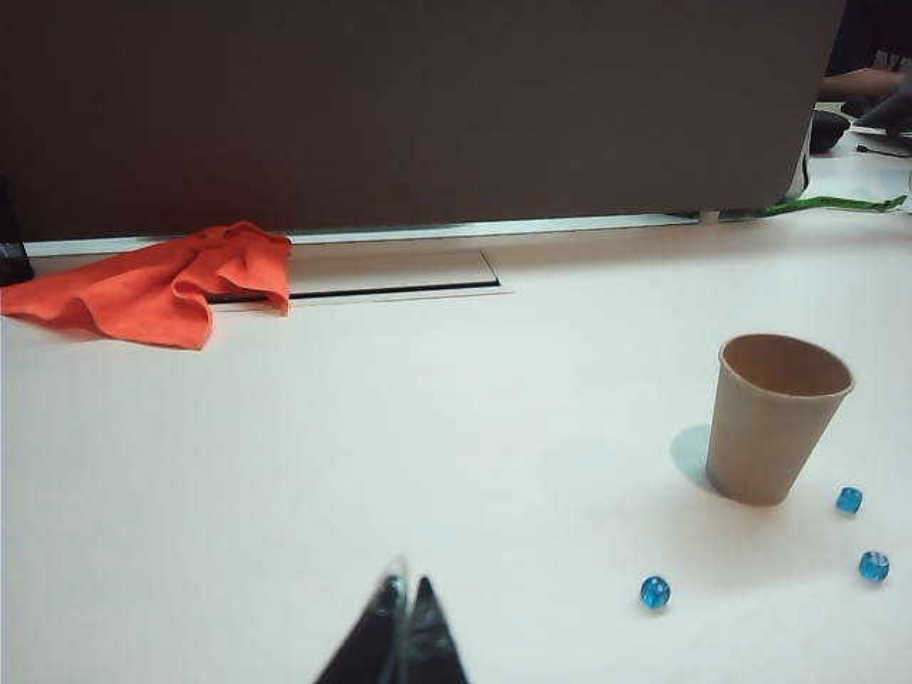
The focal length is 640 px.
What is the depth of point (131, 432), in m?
0.455
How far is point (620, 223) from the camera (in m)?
0.835
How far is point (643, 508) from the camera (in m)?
0.409
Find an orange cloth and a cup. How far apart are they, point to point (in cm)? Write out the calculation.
Orange cloth: at (144, 295), depth: about 59.8 cm
Cup: at (777, 441), depth: about 37.9 cm
Offset across the image: about 48.8 cm
Depth offset = 59.8 - 37.9 = 21.9 cm
Straight-line distance = sqrt(offset across the image^2 + depth offset^2) = sqrt(48.8^2 + 21.9^2) = 53.5 cm
